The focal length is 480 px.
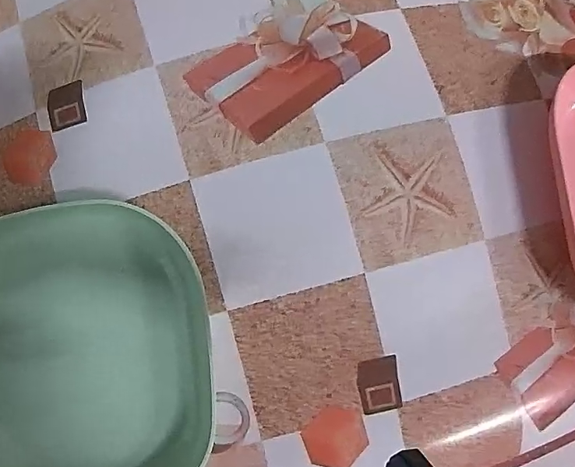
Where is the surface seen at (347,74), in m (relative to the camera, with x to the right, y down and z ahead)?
(0.032, -0.078, 0.228)

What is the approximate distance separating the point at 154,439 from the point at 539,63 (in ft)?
0.94

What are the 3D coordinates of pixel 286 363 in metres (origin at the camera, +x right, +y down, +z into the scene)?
(0.000, 0.058, 0.213)

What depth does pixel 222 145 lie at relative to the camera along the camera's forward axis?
8.71 inches

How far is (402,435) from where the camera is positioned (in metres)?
0.21

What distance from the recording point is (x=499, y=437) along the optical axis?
8.47 inches

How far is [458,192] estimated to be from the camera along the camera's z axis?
0.23 m

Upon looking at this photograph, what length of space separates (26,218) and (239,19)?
0.15m

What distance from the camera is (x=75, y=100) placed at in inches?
8.65

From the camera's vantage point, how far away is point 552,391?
0.716ft

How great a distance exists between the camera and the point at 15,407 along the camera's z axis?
0.20 meters

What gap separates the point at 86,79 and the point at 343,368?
0.619 ft

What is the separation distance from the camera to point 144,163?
0.22m

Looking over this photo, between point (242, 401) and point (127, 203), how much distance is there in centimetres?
10.3

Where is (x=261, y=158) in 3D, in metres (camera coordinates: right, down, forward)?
(-0.011, -0.035, 0.222)

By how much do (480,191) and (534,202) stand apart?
33 millimetres

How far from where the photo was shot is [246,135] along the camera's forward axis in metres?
0.22

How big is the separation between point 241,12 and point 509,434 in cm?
25.2
